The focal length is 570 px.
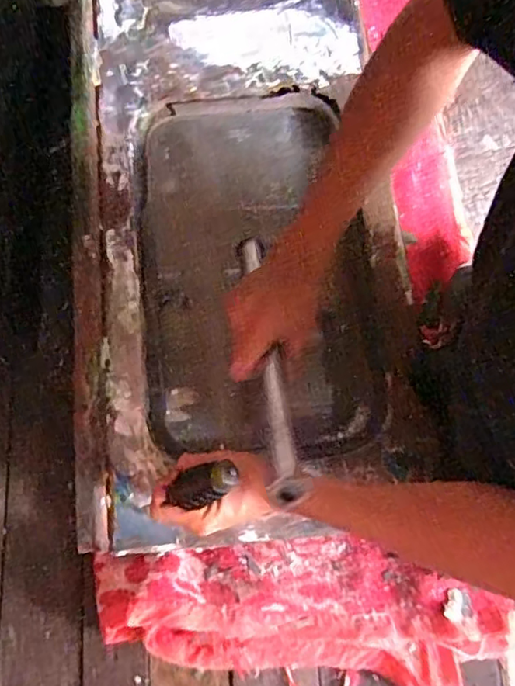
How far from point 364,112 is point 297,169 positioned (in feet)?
0.755

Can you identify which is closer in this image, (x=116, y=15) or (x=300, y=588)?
(x=300, y=588)

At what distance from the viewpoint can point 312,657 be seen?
623 mm

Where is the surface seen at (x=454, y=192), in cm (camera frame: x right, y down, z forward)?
(25.9, -20.0, 75.8)

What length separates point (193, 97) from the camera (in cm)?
71.6

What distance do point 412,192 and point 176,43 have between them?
1.201ft

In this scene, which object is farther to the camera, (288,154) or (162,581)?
(288,154)

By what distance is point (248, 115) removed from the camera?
721 millimetres

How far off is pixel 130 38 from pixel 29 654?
753 millimetres

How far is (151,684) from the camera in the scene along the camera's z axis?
0.626 meters

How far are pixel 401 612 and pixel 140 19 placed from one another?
31.18 inches

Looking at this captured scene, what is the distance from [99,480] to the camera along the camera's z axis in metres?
0.588

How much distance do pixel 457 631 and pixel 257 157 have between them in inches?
23.11

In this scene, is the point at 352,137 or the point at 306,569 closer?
the point at 352,137

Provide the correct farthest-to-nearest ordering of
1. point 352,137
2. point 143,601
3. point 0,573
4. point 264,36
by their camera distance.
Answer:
point 264,36, point 0,573, point 143,601, point 352,137

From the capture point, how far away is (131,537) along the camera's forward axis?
1.896 ft

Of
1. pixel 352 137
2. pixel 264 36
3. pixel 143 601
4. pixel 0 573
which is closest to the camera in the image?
pixel 352 137

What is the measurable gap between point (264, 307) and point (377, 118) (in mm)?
188

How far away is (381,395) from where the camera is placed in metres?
0.632

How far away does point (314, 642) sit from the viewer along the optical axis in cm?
62.0

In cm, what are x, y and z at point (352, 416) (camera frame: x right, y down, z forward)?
(10.3, 7.9, 63.0)

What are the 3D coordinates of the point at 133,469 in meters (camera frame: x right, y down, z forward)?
(-0.129, 0.132, 0.596)

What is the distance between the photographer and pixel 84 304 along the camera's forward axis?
63.9cm
